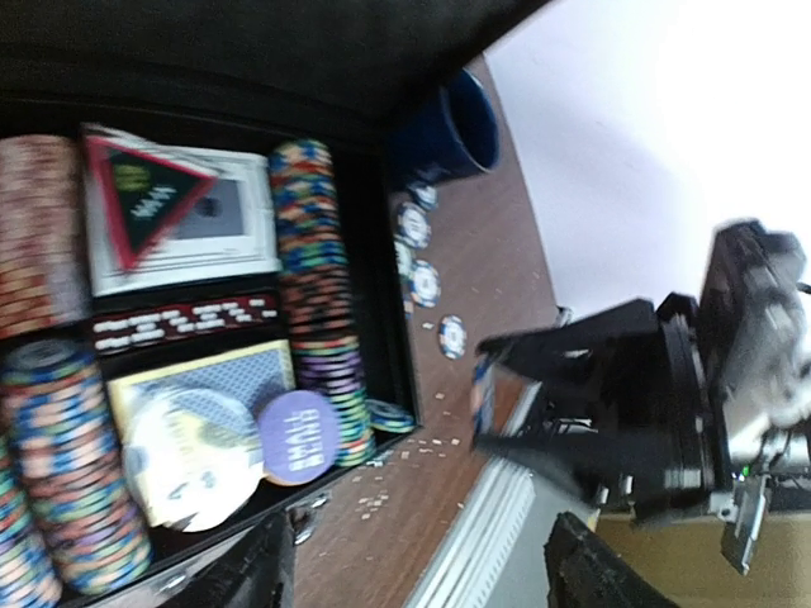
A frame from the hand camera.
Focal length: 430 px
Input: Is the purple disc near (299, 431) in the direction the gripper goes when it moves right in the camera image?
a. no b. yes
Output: a. no
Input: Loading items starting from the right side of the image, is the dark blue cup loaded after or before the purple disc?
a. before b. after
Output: a. before
